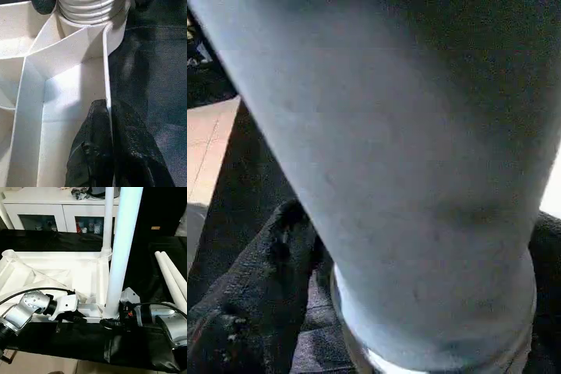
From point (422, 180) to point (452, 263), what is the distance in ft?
0.064

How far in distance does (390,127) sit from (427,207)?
0.014 metres

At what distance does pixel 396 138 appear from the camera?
0.041 m

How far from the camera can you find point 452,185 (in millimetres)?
45

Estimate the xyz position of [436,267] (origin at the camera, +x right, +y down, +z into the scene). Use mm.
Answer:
(11, 14, 55)

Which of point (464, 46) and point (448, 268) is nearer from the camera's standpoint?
point (464, 46)

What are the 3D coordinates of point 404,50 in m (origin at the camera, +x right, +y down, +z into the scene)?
(0.004, -0.016, 0.035)

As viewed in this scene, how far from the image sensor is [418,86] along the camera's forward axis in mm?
37

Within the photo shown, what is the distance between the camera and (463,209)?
4.8 cm

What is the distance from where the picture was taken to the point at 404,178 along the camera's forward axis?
45mm

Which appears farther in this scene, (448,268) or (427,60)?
(448,268)

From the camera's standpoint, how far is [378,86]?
38mm

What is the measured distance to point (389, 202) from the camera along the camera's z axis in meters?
0.047

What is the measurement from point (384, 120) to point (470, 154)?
1.3 centimetres

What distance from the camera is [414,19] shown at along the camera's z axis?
34 millimetres

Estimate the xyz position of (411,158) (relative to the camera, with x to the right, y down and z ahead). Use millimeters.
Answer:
(5, -4, 43)

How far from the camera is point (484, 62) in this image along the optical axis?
1.40 inches
